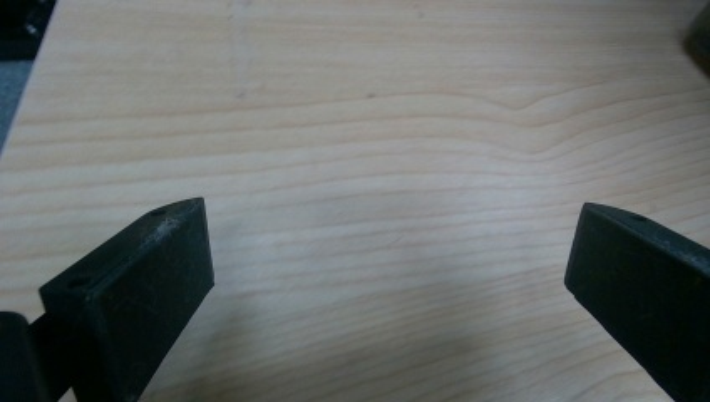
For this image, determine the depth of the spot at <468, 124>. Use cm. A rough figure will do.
The camera is 16 centimetres from the spot at <468, 124>.
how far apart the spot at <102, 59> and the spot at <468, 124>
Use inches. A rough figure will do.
I get 6 inches.
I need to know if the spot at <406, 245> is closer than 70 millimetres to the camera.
No
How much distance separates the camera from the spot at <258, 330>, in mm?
Approximately 106 millimetres.
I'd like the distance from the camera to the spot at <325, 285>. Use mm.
Maybe 115 millimetres.
